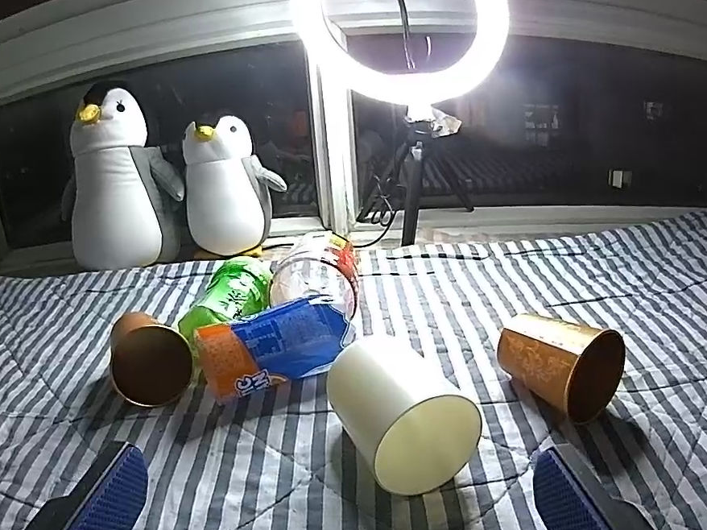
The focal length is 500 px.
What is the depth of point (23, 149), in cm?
76.6
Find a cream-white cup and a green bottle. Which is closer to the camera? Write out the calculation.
Cream-white cup: at (409, 422), depth ≈ 27.1 cm
Green bottle: at (235, 295), depth ≈ 45.9 cm
Depths: 27.1 < 45.9
Closer to the camera: cream-white cup
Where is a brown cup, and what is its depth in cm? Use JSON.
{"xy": [570, 364], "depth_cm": 31.0}
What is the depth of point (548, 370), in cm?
33.0
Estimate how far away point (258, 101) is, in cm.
73.2
